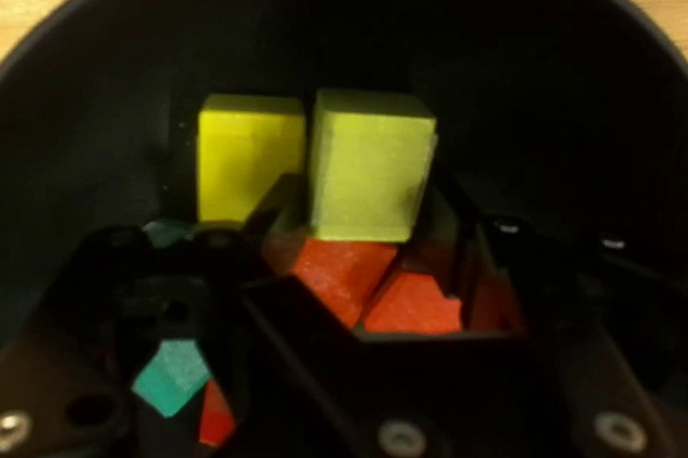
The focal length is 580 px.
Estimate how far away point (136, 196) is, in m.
0.17
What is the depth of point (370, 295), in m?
0.17
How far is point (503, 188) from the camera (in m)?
0.17
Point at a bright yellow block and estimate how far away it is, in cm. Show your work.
Position in the image: (248, 154)
Opposite edges: (195, 159), (305, 159)
Size in pixels = 305 - 195 = 110 px
Physical size ≈ 3.0 cm
Distance from the camera = focal length * physical size / size in pixels = 580 * 3.0 / 110 = 15.8 cm
